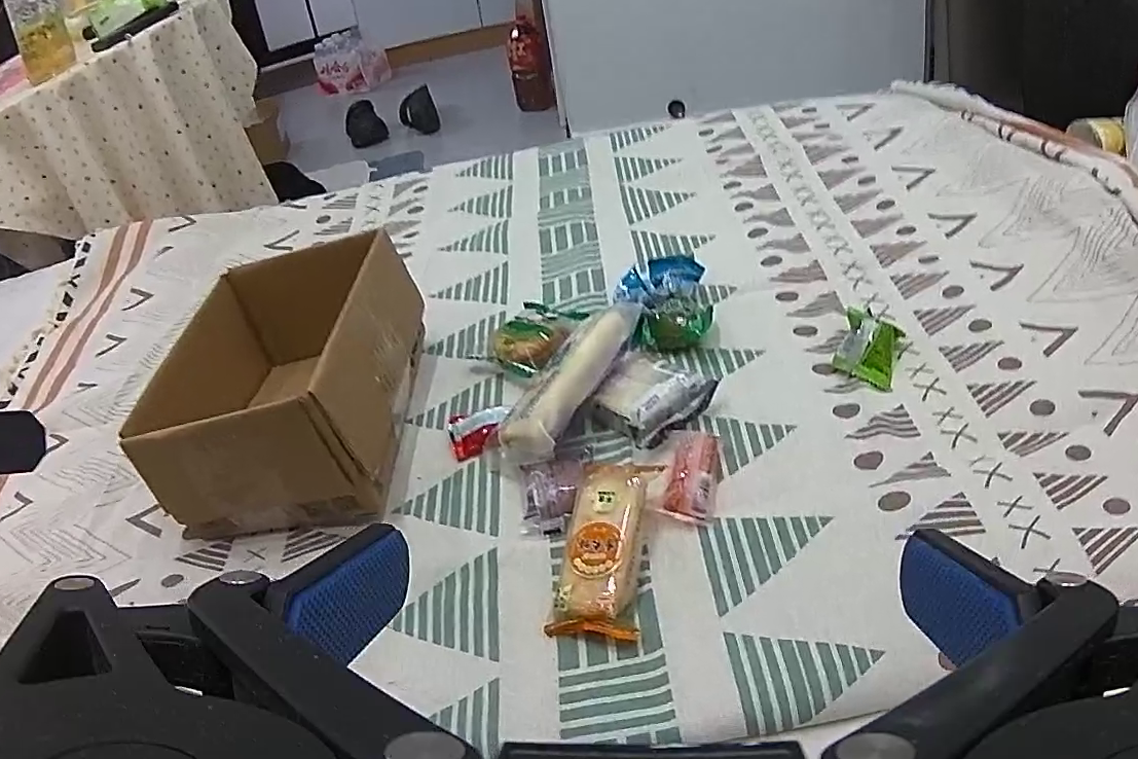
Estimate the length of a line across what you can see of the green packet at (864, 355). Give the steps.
Physical size ≈ 4.6 cm
Endpoints: (856, 379), (879, 314)
Size in the image = √((879 − 856)² + (379 − 314)²) = 69 px
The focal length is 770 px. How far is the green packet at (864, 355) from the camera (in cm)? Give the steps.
Depth = focal length × physical size ÷ size in the image = 770 × 4.6 ÷ 69 = 51.3 cm
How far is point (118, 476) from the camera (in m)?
0.510
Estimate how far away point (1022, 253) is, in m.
0.577
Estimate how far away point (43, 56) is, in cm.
78.9
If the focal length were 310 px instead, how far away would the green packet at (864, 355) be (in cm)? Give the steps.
Depth = focal length × physical size ÷ size in the image = 310 × 4.6 ÷ 69 = 20.7 cm
